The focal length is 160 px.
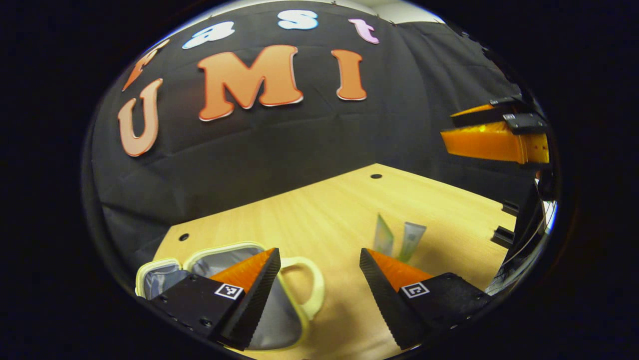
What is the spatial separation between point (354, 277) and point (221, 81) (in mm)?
718

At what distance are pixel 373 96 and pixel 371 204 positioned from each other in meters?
0.58

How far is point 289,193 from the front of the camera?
2.181 ft

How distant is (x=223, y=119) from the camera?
434mm

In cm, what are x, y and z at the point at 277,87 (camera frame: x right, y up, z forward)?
(-14.3, 37.5, 45.2)

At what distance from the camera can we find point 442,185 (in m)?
0.53

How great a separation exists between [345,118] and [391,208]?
462 mm

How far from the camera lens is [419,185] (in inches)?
22.50

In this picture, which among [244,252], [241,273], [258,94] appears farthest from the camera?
[258,94]

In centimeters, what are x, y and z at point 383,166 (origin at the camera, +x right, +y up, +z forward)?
(36.1, 10.6, 84.3)

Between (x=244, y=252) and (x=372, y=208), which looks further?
(x=372, y=208)

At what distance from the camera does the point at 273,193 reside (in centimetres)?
65.2

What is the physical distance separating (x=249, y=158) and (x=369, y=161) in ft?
1.96

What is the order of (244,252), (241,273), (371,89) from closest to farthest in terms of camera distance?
1. (241,273)
2. (244,252)
3. (371,89)

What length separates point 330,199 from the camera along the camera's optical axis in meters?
0.58

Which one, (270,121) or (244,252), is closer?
(244,252)

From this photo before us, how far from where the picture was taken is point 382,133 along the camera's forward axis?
30.57 inches

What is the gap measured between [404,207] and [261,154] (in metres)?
0.54

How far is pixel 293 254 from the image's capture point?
34.1cm

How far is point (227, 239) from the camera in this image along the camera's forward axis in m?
0.41

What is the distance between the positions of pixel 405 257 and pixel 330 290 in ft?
0.58

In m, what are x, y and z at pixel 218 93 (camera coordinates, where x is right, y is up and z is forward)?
(-0.333, 0.335, 0.371)
